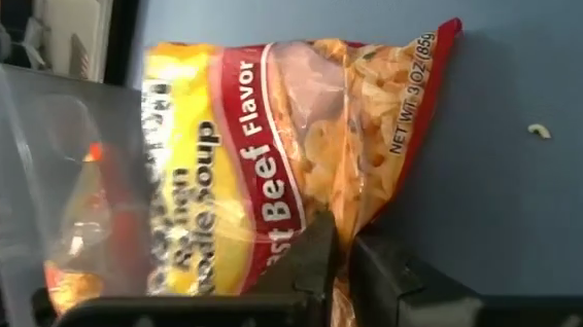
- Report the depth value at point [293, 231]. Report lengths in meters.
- about 0.10 m
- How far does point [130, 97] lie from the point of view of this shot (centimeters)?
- about 22 cm
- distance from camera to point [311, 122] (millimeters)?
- about 92 mm
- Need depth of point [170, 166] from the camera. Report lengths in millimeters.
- about 110 mm
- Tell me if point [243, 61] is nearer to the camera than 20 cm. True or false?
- true
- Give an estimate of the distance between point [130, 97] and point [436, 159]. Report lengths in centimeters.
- about 20 cm
